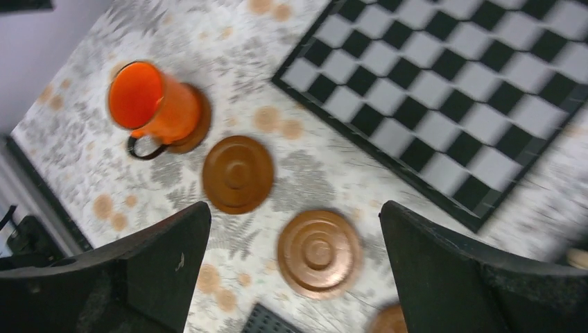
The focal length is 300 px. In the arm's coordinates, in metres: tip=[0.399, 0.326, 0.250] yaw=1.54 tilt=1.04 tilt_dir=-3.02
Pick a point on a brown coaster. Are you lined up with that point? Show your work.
Brown coaster: at (319, 248)
Going straight down, the gripper lands at: (346, 211)
Offset right in the image ≈ -0.035 m
Offset up in the image ≈ -0.046 m
Image right, in the arm's axes = (cos(yaw), sin(yaw)) = (cos(1.54), sin(1.54)) = (0.031, 1.000)
Image up, in the arm's axes = (-sin(yaw), cos(yaw)) = (-1.000, 0.031)
Move = offset right × image right + offset up × image up = -0.035 × (0.031, 1.000) + (-0.046) × (-1.000, 0.031) = (0.045, -0.036) m
Target = tip + move = (0.399, 0.326) + (0.045, -0.036) = (0.444, 0.290) m
Length of the move = √(0.045² + (-0.036)²) = 0.058 m
Lined up (within 0.02 m)? 0.058 ≥ 0.02, so no
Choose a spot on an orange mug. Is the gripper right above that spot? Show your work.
Orange mug: at (168, 121)
Going straight down, the gripper lands at: (346, 211)
Offset right in the image ≈ -0.215 m
Offset up in the image ≈ 0.112 m
Image right, in the arm's axes = (cos(yaw), sin(yaw)) = (cos(1.54), sin(1.54)) = (0.031, 1.000)
Image up, in the arm's axes = (-sin(yaw), cos(yaw)) = (-1.000, 0.031)
Move = offset right × image right + offset up × image up = -0.215 × (0.031, 1.000) + 0.112 × (-1.000, 0.031) = (-0.119, -0.212) m
Target = tip + move = (0.399, 0.326) + (-0.119, -0.212) = (0.280, 0.114) m
Length of the move = √((-0.119)² + (-0.212)²) = 0.243 m
Lined up (within 0.02 m)? 0.243 ≥ 0.02, so no
